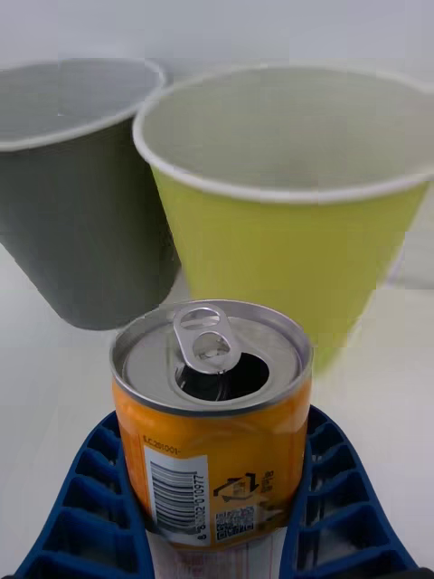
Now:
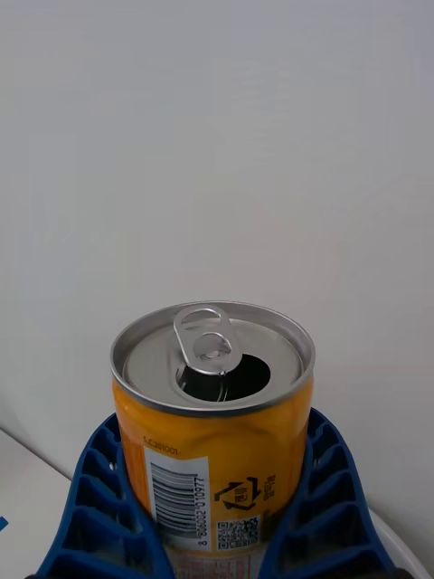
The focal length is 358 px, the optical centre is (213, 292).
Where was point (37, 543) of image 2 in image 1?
out of view
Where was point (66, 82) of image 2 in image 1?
out of view
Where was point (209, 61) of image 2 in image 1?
out of view
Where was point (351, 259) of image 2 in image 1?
out of view
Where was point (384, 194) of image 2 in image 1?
out of view
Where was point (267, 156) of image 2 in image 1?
out of view
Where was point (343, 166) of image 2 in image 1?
out of view
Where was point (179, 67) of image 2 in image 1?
out of view
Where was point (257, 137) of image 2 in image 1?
out of view
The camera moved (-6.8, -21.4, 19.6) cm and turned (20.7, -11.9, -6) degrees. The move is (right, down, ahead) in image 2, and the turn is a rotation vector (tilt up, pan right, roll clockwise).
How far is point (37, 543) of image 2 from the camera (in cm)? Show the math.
Match in image 1: out of view, so can't triangulate
Estimated depth ≈ 45.5 cm
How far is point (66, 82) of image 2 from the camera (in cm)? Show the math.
Match in image 1: out of view, so can't triangulate
Estimated depth ≈ 29.4 cm
